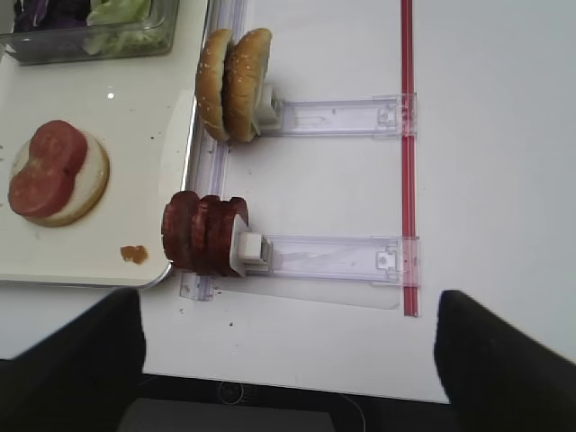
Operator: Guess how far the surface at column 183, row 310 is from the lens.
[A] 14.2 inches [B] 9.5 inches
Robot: A
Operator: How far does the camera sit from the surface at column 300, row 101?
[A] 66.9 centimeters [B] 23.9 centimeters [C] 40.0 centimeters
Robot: C
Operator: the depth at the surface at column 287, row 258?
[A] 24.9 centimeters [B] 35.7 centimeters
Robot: B
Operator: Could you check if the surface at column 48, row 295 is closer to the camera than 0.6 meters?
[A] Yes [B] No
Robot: A
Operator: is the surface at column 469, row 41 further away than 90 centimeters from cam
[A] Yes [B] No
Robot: B
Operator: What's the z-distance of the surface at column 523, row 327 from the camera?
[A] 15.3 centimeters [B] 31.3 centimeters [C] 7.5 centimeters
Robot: B
